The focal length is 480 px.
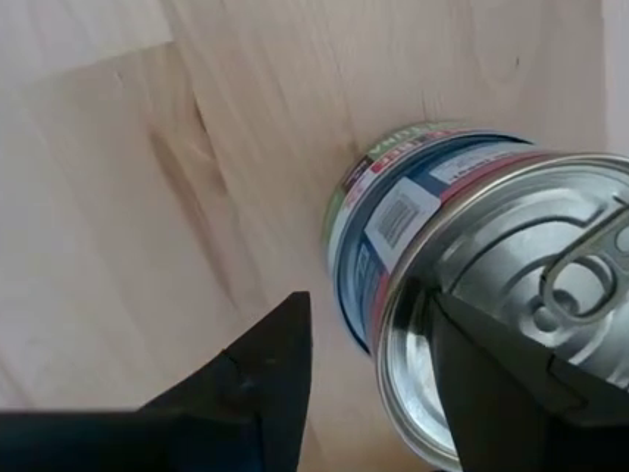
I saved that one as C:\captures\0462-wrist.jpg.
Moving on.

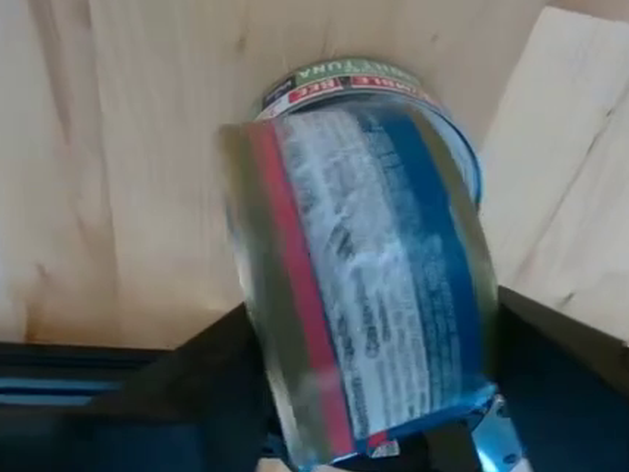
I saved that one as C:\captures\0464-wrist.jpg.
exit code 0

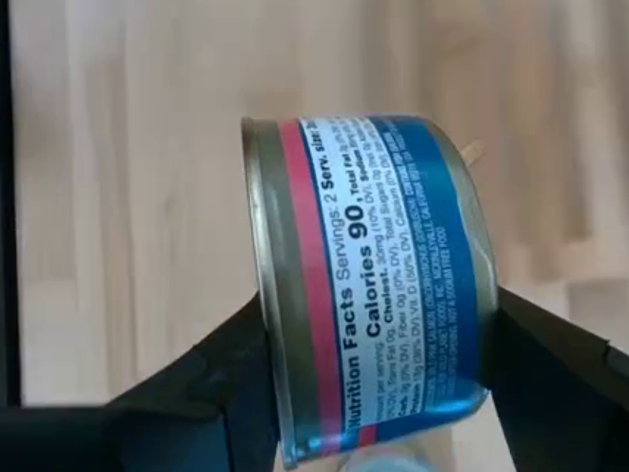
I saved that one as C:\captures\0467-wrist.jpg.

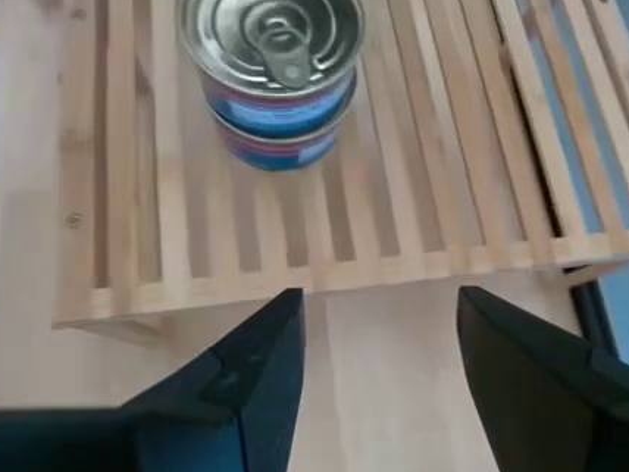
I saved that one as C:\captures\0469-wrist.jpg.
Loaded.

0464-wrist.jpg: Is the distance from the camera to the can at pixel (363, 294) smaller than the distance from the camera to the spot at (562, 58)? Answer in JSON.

{"result": true}

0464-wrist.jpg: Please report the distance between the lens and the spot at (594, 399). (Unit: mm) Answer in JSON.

{"result_mm": 66}

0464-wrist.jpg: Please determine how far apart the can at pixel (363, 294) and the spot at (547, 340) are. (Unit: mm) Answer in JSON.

{"result_mm": 31}

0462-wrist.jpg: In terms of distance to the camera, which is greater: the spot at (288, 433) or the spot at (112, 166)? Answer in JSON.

{"result": "spot at (112, 166)"}

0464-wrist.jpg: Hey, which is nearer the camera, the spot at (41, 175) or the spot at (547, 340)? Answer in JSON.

{"result": "spot at (547, 340)"}

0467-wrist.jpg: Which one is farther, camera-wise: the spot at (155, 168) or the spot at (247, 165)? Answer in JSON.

{"result": "spot at (155, 168)"}

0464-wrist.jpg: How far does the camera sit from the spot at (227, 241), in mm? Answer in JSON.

{"result_mm": 205}

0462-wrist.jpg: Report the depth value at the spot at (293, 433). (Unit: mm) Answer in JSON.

{"result_mm": 81}

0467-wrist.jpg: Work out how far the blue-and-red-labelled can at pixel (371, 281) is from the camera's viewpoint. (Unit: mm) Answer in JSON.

{"result_mm": 85}

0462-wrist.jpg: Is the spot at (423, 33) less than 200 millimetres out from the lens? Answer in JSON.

{"result": true}

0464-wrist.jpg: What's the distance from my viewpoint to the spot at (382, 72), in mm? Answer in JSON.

{"result_mm": 153}

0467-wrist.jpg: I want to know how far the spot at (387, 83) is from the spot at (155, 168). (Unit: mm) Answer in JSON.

{"result_mm": 193}

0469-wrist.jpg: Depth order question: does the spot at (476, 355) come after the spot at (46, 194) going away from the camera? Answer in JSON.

{"result": false}

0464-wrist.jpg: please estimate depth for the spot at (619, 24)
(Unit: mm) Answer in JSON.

{"result_mm": 157}

